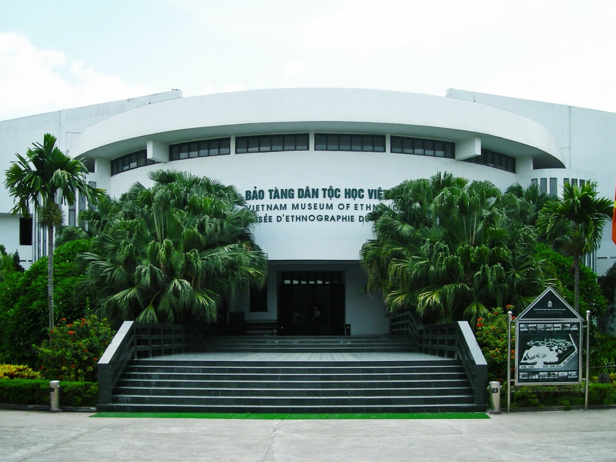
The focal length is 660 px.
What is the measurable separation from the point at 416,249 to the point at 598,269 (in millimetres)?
20143

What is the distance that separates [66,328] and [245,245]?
7.51 m

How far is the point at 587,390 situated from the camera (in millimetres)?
13533

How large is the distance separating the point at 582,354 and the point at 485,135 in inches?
575

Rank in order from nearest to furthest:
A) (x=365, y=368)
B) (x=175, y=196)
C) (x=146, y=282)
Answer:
(x=365, y=368) → (x=146, y=282) → (x=175, y=196)

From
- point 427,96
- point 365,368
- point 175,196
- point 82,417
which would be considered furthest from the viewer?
point 427,96

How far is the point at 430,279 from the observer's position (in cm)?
1851

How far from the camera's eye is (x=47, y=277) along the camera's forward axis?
19562mm

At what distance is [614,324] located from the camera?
36964mm

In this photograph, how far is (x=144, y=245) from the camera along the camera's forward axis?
19457mm

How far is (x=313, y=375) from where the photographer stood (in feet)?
49.3

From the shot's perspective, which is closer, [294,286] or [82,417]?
[82,417]

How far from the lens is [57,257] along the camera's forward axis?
22.2m

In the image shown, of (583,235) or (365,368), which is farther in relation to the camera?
(583,235)

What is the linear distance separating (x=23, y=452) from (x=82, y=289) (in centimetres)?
1122

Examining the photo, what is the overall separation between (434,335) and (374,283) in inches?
170

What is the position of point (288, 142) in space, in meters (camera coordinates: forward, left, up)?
(26.27, 0.79, 3.49)

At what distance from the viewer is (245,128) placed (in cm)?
2569

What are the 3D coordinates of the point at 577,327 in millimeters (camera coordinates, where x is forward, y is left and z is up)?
(13499, -5450, -1943)

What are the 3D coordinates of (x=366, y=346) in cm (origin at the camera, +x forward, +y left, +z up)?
(2070, -183, -360)

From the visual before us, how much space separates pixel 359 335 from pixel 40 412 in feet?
50.2

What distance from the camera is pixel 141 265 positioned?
18.5 meters

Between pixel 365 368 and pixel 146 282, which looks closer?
pixel 365 368
